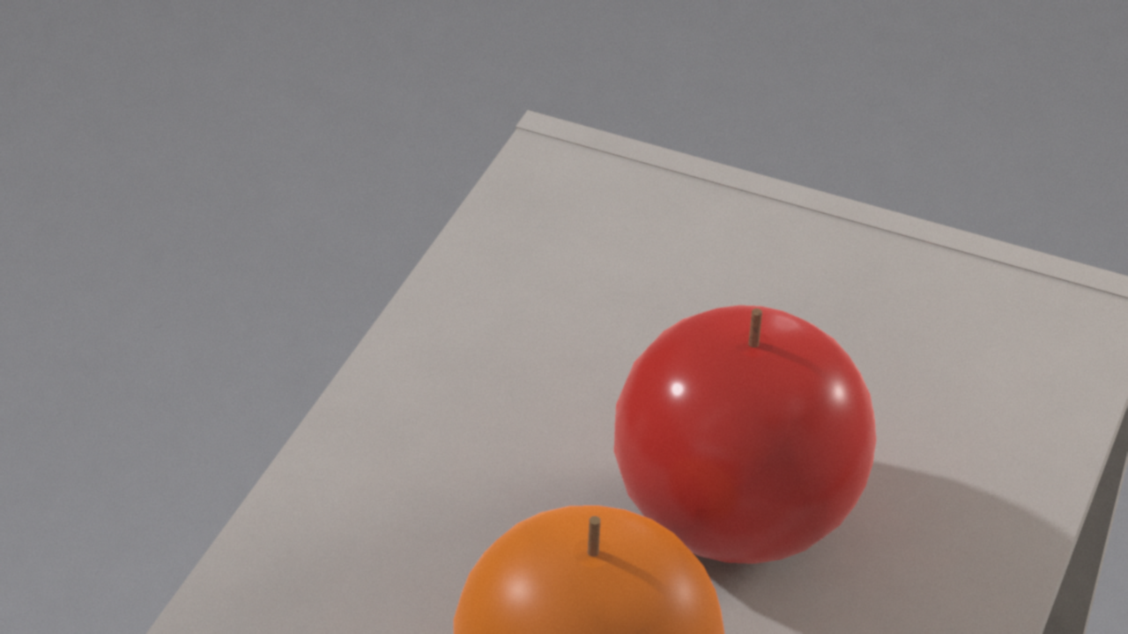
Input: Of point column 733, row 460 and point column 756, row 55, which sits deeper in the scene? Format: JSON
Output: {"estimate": "point column 756, row 55"}
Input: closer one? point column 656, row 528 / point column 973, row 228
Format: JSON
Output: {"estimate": "point column 656, row 528"}
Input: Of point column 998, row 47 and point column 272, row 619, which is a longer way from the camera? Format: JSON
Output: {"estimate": "point column 998, row 47"}
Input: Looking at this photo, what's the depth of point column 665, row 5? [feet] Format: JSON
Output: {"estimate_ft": 9.5}
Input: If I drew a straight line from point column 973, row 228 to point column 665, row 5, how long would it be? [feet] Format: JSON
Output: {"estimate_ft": 1.6}
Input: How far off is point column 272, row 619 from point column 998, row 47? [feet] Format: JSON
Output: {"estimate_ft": 7.7}
